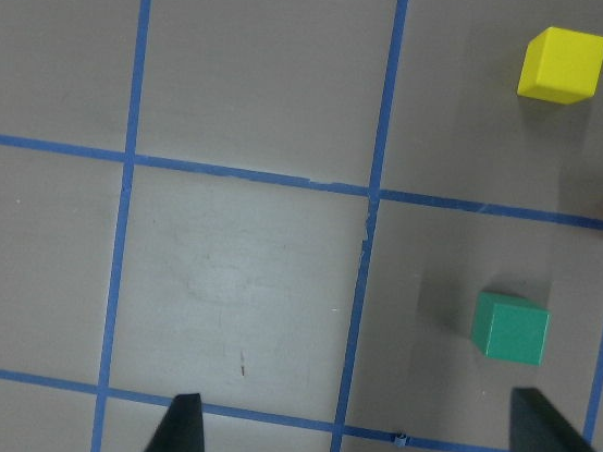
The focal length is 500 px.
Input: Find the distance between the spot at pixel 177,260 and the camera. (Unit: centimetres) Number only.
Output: 49.7
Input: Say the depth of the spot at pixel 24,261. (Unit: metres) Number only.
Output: 0.507
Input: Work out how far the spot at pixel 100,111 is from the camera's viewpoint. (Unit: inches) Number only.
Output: 19.2
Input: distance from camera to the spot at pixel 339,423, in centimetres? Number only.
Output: 50.1
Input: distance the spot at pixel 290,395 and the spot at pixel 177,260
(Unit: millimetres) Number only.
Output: 173
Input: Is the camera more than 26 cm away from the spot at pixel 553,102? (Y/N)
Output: Y.
